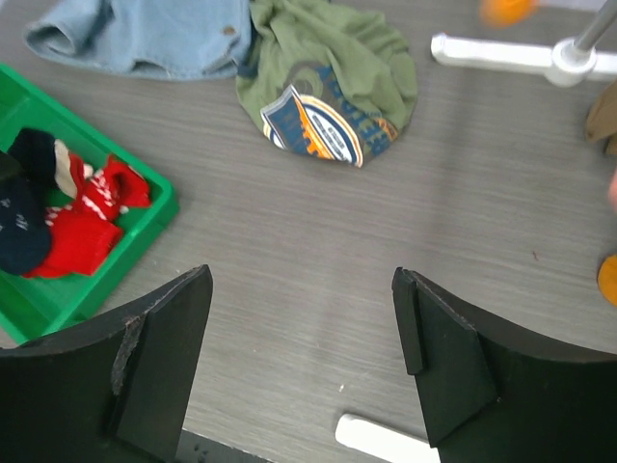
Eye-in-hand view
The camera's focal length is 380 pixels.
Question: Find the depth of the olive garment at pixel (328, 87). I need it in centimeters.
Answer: 48.0

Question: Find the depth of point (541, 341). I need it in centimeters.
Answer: 7.7

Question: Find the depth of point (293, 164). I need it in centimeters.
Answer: 52.2

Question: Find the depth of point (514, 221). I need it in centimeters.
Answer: 47.1

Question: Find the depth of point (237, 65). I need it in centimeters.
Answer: 54.5

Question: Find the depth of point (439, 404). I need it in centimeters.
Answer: 10.5

